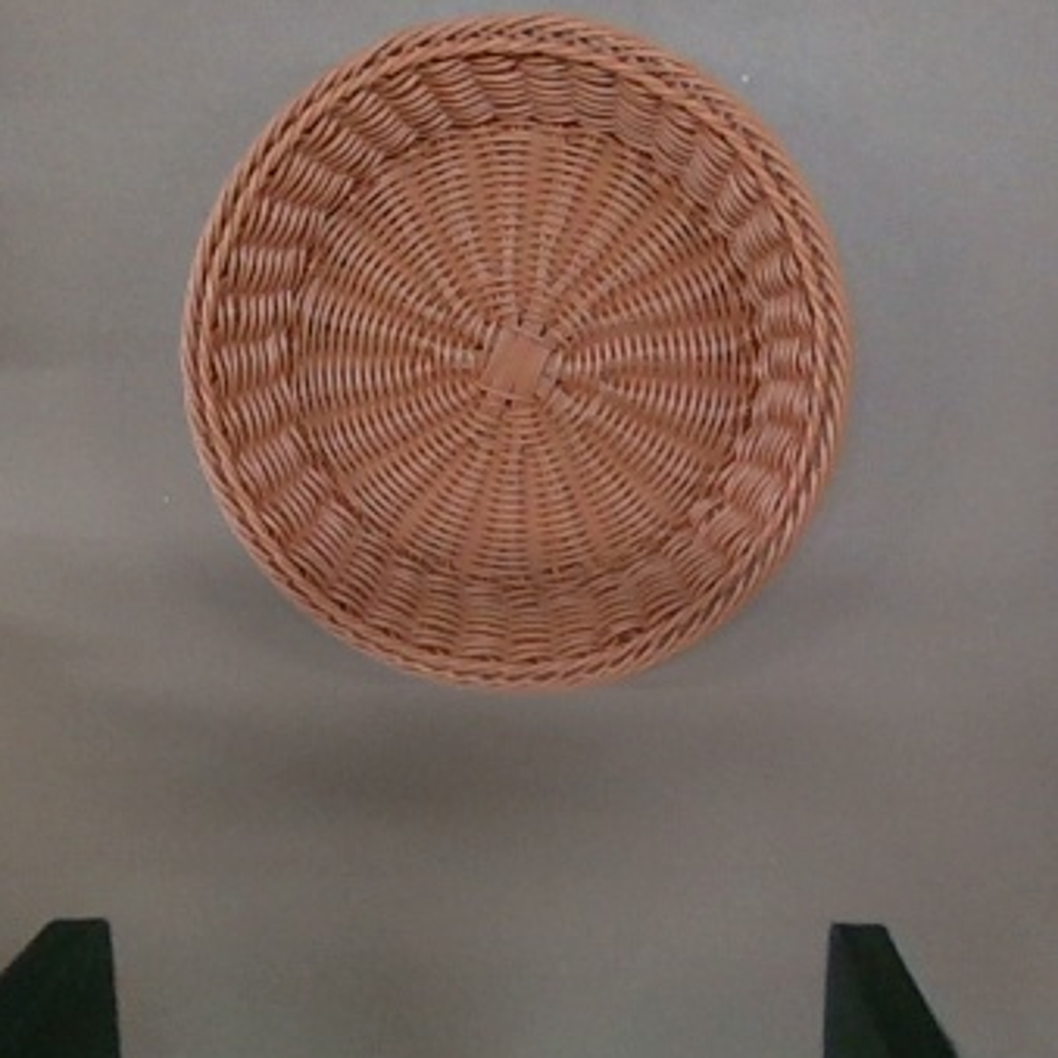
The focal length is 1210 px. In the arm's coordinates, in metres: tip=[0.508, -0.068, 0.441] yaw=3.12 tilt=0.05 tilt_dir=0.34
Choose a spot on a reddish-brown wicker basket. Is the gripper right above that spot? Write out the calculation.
Reddish-brown wicker basket: at (516, 347)
Spot straight below the gripper: (583, 499)
Gap right in the picture ≈ -0.031 m
Gap up in the picture ≈ 0.072 m
Picture right, in the arm's axes = (cos(yaw), sin(yaw)) = (cos(3.12), sin(3.12)) = (-1.000, 0.022)
Picture up, in the arm's axes = (-sin(yaw), cos(yaw)) = (-0.022, -1.000)
Move = gap right × picture right + gap up × picture up = -0.031 × (-1.000, 0.022) + 0.072 × (-0.022, -1.000) = (0.029, -0.073) m
New position = tip + move = (0.508, -0.068) + (0.029, -0.073) = (0.537, -0.141) m
Distance to move = √(0.029² + (-0.073)²) = 0.079 m
Lined up (within 0.02 m)? 0.079 ≥ 0.02, so no
